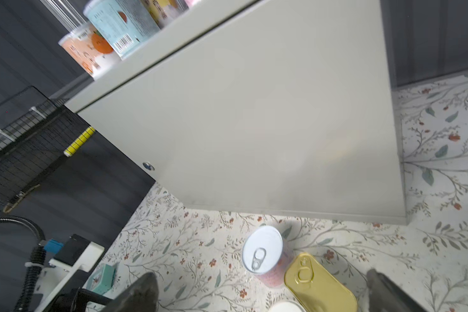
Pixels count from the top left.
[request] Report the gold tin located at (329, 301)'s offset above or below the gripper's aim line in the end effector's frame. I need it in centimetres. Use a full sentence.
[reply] The TCP, moving up or down in the end effector's frame to center on the gold tin located at (329, 301), needs to go 17.5 cm down.
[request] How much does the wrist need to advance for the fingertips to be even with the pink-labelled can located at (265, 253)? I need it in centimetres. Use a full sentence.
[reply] To be level with the pink-labelled can located at (265, 253), the gripper must still advance 17.9 cm.
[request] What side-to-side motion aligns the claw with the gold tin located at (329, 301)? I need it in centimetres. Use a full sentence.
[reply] The off-center distance of the gold tin located at (329, 301) from the gripper centerline is 8.3 cm to the right.
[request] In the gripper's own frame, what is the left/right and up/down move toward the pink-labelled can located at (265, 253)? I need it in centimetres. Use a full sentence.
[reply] The in-plane displacement from the gripper axis to the pink-labelled can located at (265, 253) amounts to 0.6 cm to the right and 18.3 cm down.
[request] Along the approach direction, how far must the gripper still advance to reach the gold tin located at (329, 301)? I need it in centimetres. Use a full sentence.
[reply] To be level with the gold tin located at (329, 301), the gripper must still advance 10.1 cm.
